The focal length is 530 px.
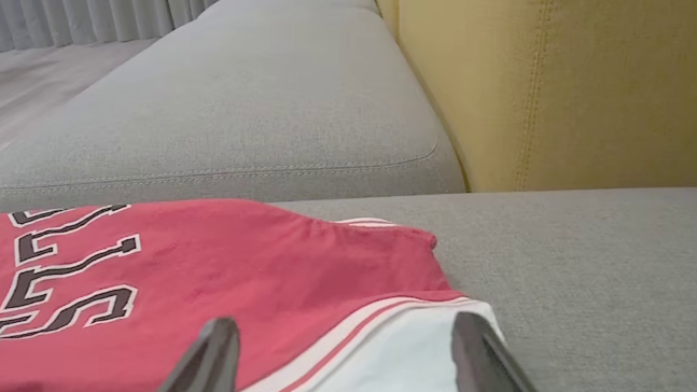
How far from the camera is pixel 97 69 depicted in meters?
2.86

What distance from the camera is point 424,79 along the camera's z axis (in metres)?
0.92

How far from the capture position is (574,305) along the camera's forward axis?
24.4 cm

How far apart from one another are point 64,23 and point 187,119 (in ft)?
11.66

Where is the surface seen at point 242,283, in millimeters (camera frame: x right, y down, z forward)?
(-49, 40, 240)

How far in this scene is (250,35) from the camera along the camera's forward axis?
3.579 ft

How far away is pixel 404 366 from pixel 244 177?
0.39m

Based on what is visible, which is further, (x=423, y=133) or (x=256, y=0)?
(x=256, y=0)

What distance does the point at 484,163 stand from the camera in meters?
0.57

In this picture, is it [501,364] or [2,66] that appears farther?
[2,66]

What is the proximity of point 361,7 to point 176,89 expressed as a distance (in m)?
0.94

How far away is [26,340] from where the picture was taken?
0.20m

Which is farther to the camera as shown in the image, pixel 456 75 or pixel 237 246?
pixel 456 75

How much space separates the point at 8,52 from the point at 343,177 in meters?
3.82

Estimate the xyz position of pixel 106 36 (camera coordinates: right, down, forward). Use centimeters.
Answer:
(-157.9, -102.8, 362.6)

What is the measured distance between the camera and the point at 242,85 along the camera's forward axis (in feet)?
2.34

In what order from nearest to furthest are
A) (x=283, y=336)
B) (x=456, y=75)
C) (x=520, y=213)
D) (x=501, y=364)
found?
(x=501, y=364) < (x=283, y=336) < (x=520, y=213) < (x=456, y=75)

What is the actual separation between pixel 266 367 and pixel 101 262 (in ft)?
0.35

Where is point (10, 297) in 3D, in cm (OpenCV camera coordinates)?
(-15.4, 4.5, 23.2)

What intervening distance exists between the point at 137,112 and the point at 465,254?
0.50 m

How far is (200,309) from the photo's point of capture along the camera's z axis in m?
0.23

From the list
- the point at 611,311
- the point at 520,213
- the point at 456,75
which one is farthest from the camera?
the point at 456,75

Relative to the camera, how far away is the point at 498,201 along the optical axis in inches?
14.33
